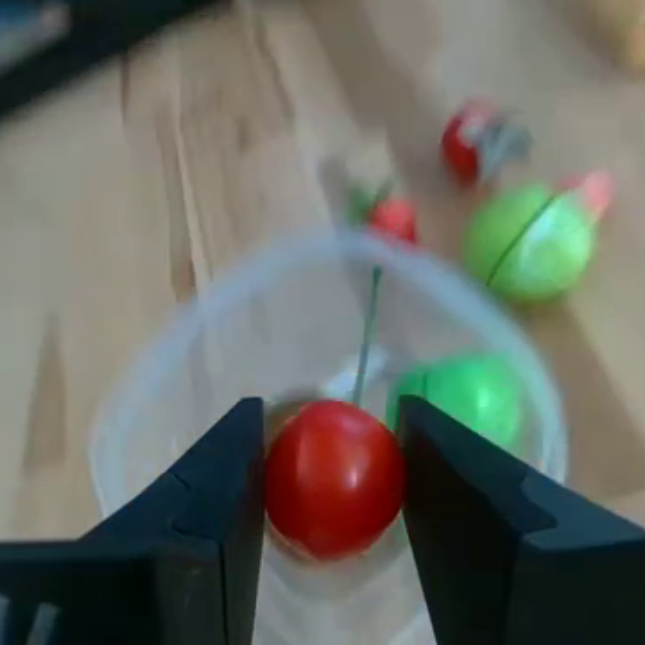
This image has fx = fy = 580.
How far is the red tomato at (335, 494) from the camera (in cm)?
9.2
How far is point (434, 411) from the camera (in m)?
0.10
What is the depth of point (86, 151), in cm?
45.4
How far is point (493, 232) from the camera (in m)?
0.24
